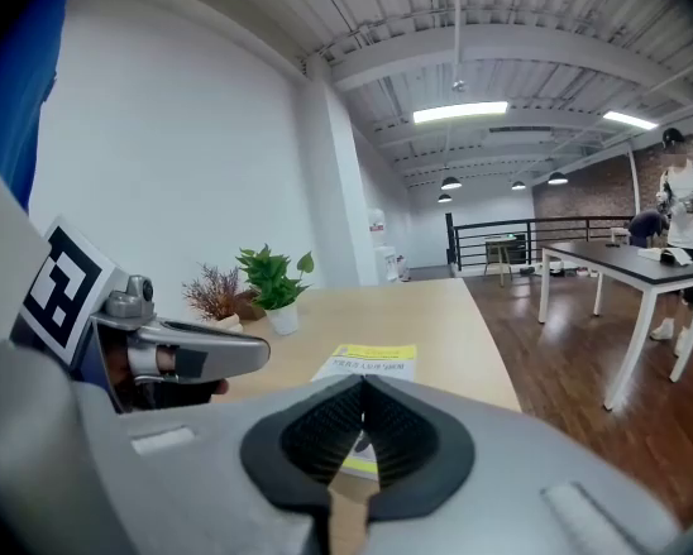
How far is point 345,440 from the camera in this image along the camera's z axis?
87 mm

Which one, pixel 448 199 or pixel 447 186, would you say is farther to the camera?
pixel 448 199

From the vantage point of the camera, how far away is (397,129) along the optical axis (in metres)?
2.900

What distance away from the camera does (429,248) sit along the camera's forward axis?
536.5 centimetres

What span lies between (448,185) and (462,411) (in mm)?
5167

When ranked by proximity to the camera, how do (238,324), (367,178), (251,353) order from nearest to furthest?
1. (251,353)
2. (238,324)
3. (367,178)

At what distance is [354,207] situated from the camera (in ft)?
5.504

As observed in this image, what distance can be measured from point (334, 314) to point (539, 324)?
1.978m

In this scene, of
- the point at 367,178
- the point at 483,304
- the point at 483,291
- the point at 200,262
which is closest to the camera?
the point at 200,262

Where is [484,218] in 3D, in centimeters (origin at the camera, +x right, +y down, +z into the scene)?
(406.5, -180.5, 468.0)

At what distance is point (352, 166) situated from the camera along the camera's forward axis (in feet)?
5.620

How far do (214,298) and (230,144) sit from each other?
2.843ft

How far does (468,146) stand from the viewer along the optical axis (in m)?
3.562

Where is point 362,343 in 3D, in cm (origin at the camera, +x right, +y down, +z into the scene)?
(3.8, 16.4, 45.9)

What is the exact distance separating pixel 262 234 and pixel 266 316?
1.692ft

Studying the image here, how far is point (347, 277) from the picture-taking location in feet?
5.439

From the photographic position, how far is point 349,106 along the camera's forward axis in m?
2.289

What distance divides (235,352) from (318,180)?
1662 millimetres

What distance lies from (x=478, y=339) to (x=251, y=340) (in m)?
0.434

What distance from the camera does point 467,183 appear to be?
15.262ft

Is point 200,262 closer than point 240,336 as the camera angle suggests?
No

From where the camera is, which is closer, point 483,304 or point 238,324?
point 238,324

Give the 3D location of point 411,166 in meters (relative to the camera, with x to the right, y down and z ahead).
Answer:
(1.692, -3.008, 4.518)
